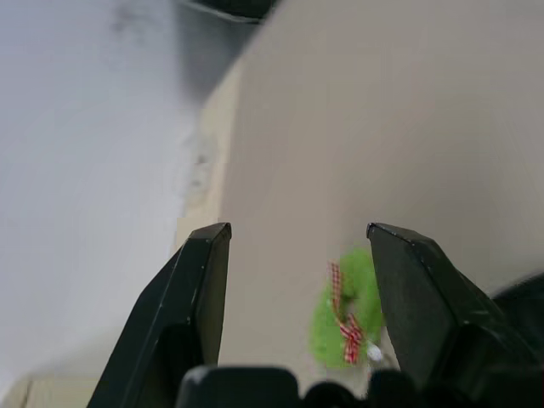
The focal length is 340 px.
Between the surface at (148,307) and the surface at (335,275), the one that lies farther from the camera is the surface at (335,275).
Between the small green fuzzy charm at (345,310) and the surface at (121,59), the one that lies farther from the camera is the surface at (121,59).
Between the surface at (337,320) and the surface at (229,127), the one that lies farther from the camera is the surface at (229,127).
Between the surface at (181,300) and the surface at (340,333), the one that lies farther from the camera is the surface at (340,333).
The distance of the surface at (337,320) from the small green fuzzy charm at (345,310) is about one centimetre.
